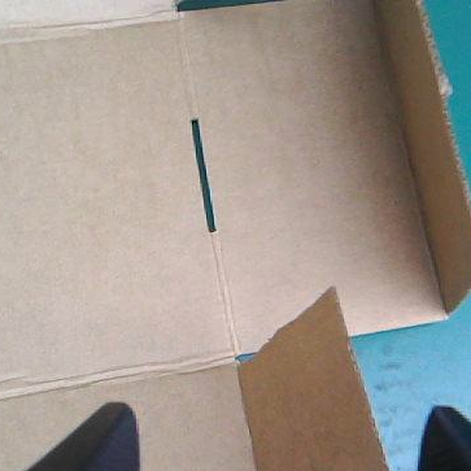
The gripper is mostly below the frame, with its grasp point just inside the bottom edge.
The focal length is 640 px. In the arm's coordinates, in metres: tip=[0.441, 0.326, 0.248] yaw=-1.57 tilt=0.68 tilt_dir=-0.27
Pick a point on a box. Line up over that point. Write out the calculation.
Box: pixel (105, 204)
Where the gripper would land: (193, 460)
Error right in the picture: about -0.046 m
Error up in the picture: about 0.115 m
Picture right, in the arm's axes = (cos(yaw), sin(yaw)) = (cos(-1.57), sin(-1.57)) = (0.001, -1.000)
Picture up, in the arm's axes = (-sin(yaw), cos(yaw)) = (1.000, 0.001)
Move = error right * picture right + error up * picture up = -0.046 * (0.001, -1.000) + 0.115 * (1.000, 0.001) = (0.115, 0.046) m
Target = tip + move = (0.441, 0.326) + (0.115, 0.046) = (0.556, 0.372) m
Distance to move = sqrt(0.115^2 + 0.046^2) = 0.124 m
Already lined up (within 0.02 m)? 0.124 >= 0.02, so no
